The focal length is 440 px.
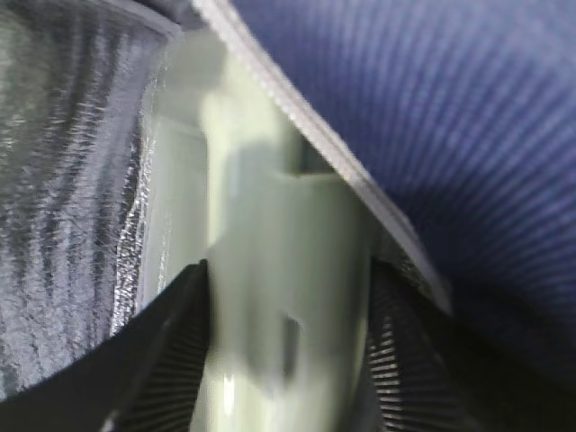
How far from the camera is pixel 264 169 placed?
96mm

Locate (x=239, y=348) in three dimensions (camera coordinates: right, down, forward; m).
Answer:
(-0.012, 0.035, 0.103)

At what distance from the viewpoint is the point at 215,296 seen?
108 millimetres

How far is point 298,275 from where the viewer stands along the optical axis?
0.096 meters

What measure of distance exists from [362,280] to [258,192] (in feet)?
0.113

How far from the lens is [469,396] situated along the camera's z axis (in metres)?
0.063

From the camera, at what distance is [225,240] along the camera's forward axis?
4.03 inches

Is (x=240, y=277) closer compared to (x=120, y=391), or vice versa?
(x=120, y=391)

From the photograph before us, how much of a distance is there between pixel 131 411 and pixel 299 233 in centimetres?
4.6

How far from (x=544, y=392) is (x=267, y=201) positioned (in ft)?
0.193

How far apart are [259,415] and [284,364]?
0.050 feet

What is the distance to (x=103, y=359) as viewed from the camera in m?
0.075

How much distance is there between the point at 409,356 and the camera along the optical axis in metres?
0.086

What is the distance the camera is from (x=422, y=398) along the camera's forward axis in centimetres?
7.8

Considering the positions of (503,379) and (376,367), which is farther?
(376,367)

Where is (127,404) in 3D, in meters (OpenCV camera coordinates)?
(-0.023, 0.029, 0.062)

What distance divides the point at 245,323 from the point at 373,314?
0.106ft

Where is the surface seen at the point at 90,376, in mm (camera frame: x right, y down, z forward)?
(-31, 28, 69)

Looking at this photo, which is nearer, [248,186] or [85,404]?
[85,404]

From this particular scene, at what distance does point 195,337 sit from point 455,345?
2.27 inches

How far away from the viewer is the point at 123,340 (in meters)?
0.081
